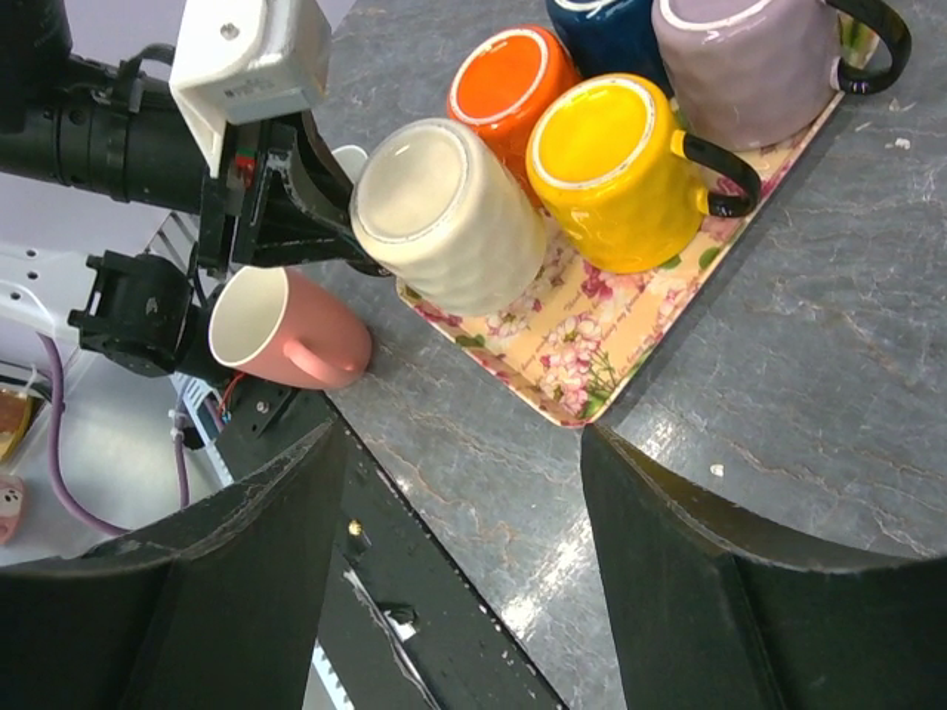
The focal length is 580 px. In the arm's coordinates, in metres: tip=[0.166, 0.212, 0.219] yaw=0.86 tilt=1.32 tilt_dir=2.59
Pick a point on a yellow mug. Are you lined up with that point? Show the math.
Yellow mug: at (613, 161)
Spot straight below the gripper: (670, 523)
Offset right in the image ≈ 0.018 m, after correcting for the viewing angle (in raw pixels, the point is left of the landing spot)
Offset up in the image ≈ 0.169 m
Image right, in the arm's axes = (cos(yaw), sin(yaw)) = (cos(0.86), sin(0.86)) = (0.652, 0.758)
Image up, in the arm's axes = (-sin(yaw), cos(yaw)) = (-0.758, 0.652)
Move = offset right · image right + offset up · image up = 0.018 · (0.652, 0.758) + 0.169 · (-0.758, 0.652) = (-0.116, 0.124) m
Goal = tip + move = (0.166, 0.212) + (-0.116, 0.124) = (0.050, 0.336) m
Length of the move = √((-0.116)² + 0.124²) = 0.170 m
Lined up (within 0.02 m)? 0.170 ≥ 0.02, so no
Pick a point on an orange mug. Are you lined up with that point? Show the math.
Orange mug: at (521, 70)
Spot straight below the gripper: (670, 523)
Offset right in the image ≈ -0.028 m
Offset up in the image ≈ 0.261 m
Image right, in the arm's axes = (cos(yaw), sin(yaw)) = (cos(0.86), sin(0.86)) = (0.652, 0.758)
Image up, in the arm's axes = (-sin(yaw), cos(yaw)) = (-0.758, 0.652)
Move = offset right · image right + offset up · image up = -0.028 · (0.652, 0.758) + 0.261 · (-0.758, 0.652) = (-0.216, 0.149) m
Goal = tip + move = (0.166, 0.212) + (-0.216, 0.149) = (-0.050, 0.361) m
Length of the move = √((-0.216)² + 0.149²) = 0.262 m
Lined up (within 0.02 m)? 0.262 ≥ 0.02, so no
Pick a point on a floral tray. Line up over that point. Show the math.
Floral tray: at (567, 346)
Spot straight below the gripper: (670, 523)
Offset right in the image ≈ -0.048 m
Offset up in the image ≈ 0.114 m
Image right, in the arm's axes = (cos(yaw), sin(yaw)) = (cos(0.86), sin(0.86)) = (0.652, 0.758)
Image up, in the arm's axes = (-sin(yaw), cos(yaw)) = (-0.758, 0.652)
Move = offset right · image right + offset up · image up = -0.048 · (0.652, 0.758) + 0.114 · (-0.758, 0.652) = (-0.118, 0.038) m
Goal = tip + move = (0.166, 0.212) + (-0.118, 0.038) = (0.048, 0.250) m
Length of the move = √((-0.118)² + 0.038²) = 0.124 m
Lined up before moving (within 0.02 m)? 0.124 ≥ 0.02, so no
